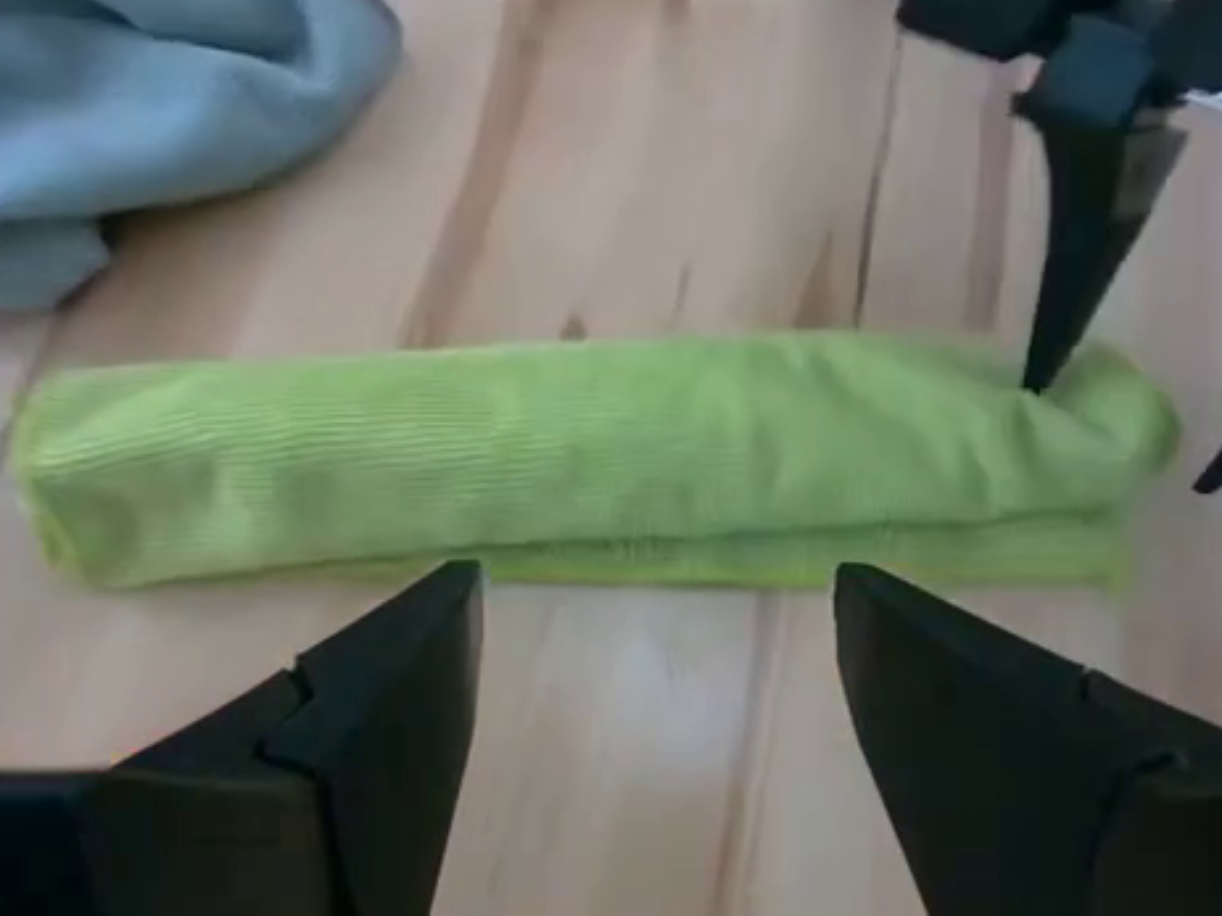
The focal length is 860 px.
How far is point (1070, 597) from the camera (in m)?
0.24
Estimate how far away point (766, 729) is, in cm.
21.7
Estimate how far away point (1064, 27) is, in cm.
18.5
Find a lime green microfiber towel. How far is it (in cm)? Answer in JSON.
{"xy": [700, 463], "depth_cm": 21.2}
